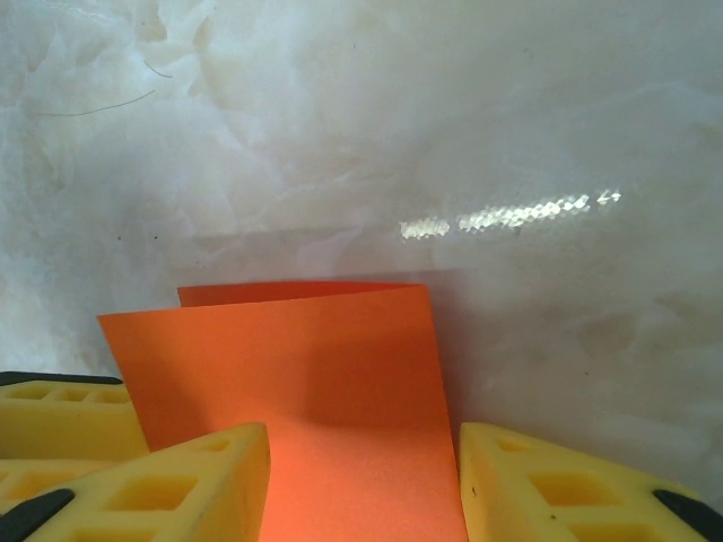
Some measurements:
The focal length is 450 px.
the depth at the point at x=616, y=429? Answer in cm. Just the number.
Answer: 8.1
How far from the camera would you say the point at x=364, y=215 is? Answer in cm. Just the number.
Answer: 10.0
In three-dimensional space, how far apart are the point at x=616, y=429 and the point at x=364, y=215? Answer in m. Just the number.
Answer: 0.065
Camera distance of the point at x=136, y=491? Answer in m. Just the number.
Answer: 0.069
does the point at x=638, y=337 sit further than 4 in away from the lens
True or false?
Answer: False
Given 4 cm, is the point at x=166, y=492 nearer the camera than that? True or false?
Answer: False
